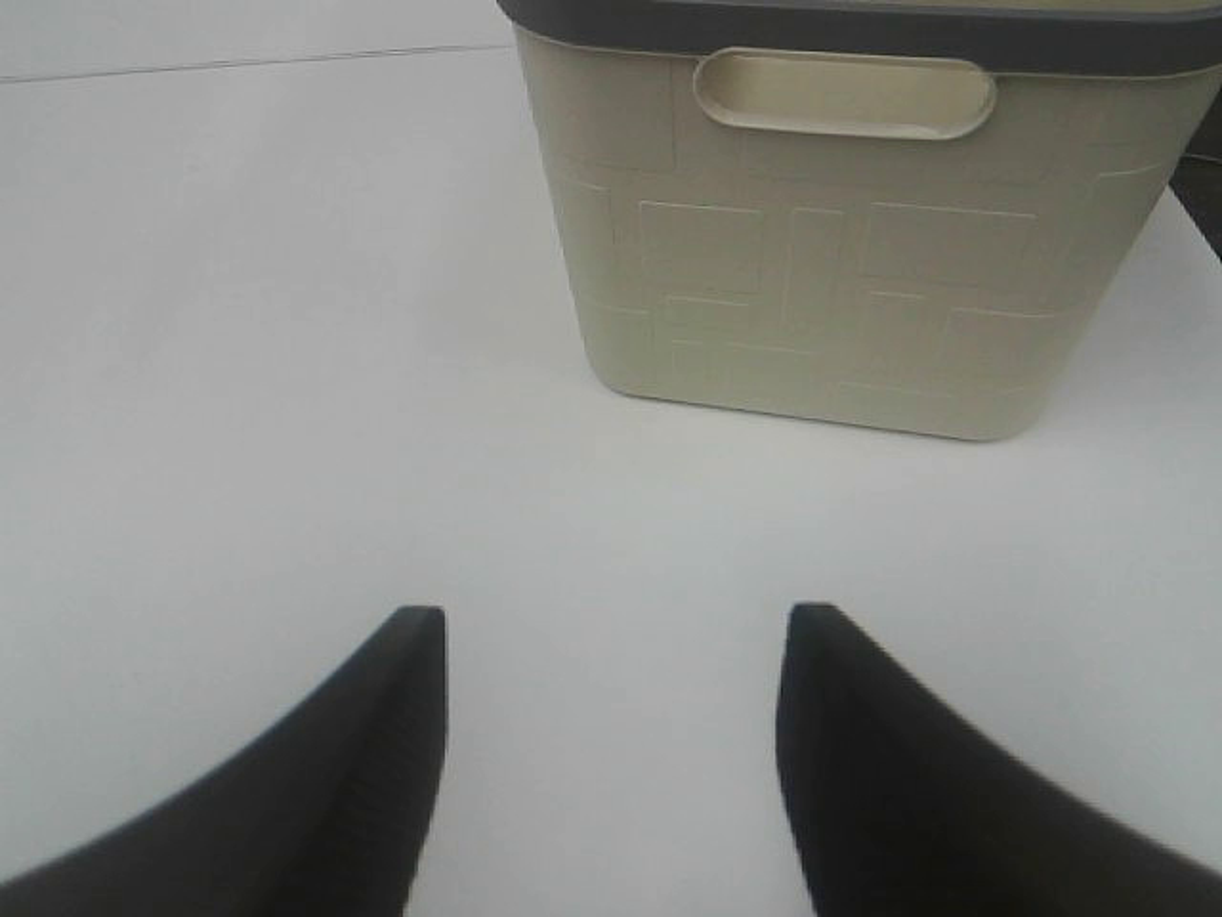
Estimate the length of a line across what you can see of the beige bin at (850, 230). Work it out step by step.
Real size ≈ 21.5 cm
Opposite edges: (556, 220), (1146, 220)
Size in pixels = 1146 − 556 = 590 px
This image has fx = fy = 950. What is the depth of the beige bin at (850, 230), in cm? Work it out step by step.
Distance from the camera = focal length × real size / size in pixels = 950 × 21.5 / 590 = 34.6 cm
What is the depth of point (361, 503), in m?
0.445
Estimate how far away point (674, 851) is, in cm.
33.5
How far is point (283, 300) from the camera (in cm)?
54.6
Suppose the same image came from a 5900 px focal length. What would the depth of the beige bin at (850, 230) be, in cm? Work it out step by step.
Distance from the camera = focal length × real size / size in pixels = 5900 × 21.5 / 590 = 215.0 cm
